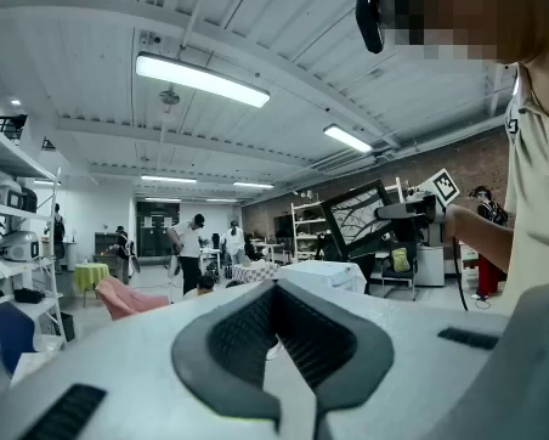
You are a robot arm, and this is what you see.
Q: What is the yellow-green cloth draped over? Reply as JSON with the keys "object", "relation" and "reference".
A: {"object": "yellow-green cloth", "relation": "on", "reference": "table"}
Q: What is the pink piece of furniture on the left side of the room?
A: It is a pink chair.
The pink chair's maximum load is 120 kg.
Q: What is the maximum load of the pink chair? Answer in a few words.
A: 120 kg
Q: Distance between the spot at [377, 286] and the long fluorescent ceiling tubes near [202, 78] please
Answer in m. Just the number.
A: 3.9
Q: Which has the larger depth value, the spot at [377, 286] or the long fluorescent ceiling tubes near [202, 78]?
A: spot at [377, 286]
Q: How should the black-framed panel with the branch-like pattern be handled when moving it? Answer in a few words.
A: Hold it firmly by the frame
